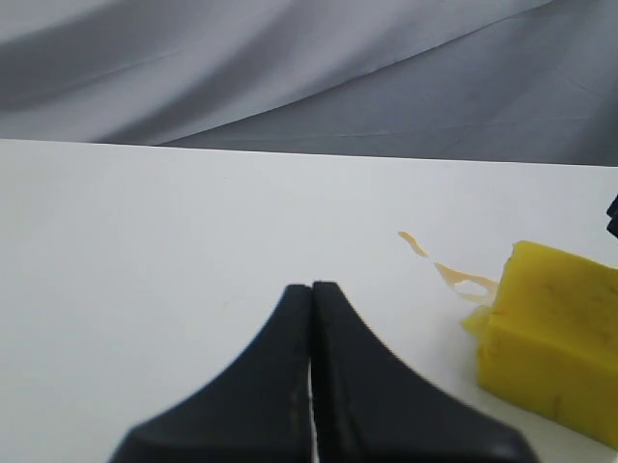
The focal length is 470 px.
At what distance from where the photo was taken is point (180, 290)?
1.288 ft

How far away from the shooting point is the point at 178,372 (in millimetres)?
326

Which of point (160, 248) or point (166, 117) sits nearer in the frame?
point (160, 248)

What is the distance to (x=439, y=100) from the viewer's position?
1.046 meters

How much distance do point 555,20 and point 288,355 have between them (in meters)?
1.127

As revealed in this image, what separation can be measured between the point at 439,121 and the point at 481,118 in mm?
97

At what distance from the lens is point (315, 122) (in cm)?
102.8

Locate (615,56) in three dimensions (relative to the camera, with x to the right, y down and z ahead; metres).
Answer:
(0.675, -0.337, 1.051)

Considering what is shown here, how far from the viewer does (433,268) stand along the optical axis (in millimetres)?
433

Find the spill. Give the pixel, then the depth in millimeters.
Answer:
[455, 274], 428 millimeters

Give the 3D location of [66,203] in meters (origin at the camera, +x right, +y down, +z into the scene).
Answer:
(-0.248, -0.007, 0.492)

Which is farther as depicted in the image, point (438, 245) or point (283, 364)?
point (438, 245)

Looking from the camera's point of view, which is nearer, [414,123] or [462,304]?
[462,304]

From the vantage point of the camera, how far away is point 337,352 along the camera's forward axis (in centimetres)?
8.3

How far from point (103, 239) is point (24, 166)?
0.618 feet

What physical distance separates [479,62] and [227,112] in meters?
0.541

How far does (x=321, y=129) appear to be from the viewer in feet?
3.420

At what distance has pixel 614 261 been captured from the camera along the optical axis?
457 mm
